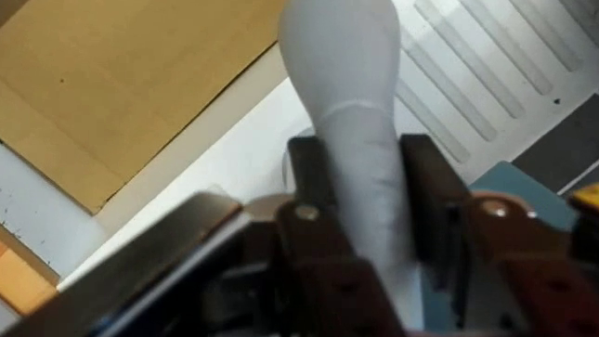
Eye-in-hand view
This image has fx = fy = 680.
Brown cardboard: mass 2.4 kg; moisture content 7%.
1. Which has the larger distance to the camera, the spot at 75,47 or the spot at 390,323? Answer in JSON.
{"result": "spot at 75,47"}
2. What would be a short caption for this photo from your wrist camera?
Gripper holding a pale, bulbous object
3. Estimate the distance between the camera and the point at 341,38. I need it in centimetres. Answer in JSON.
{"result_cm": 18.7}
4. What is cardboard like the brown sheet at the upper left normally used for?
Cardboard is normally used for making boxes and packaging.
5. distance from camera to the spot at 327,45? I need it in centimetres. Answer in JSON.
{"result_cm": 18.6}
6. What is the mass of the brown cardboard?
The brown cardboard has a mass of 2.4 kg.
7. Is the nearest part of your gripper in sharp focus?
No, the nearest part of the gripper looks blurry.
